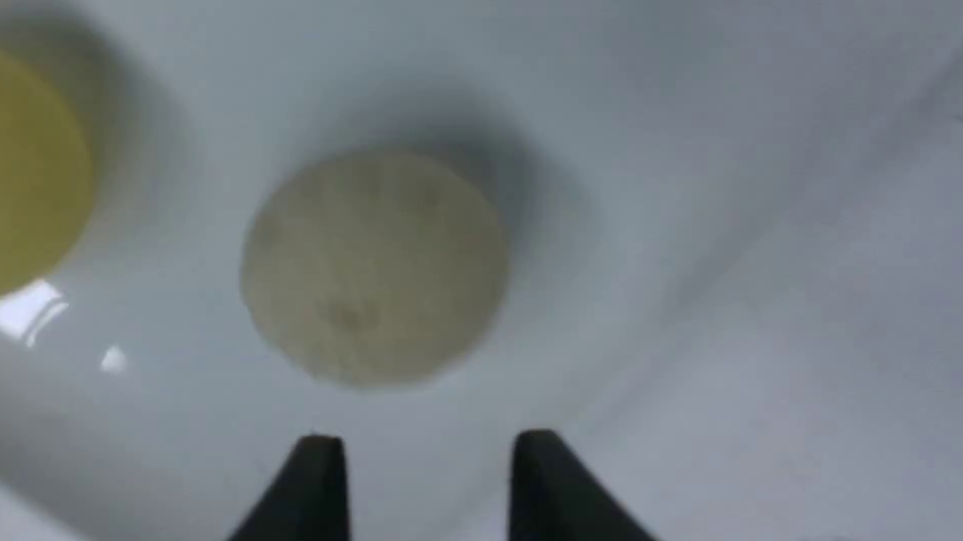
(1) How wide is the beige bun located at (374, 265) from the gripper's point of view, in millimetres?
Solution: 58mm
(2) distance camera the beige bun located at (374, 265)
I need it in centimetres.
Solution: 19cm
